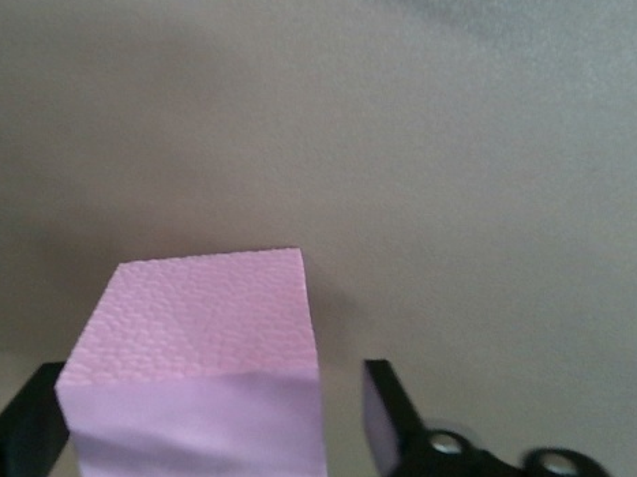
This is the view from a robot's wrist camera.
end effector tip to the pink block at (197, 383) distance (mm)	52
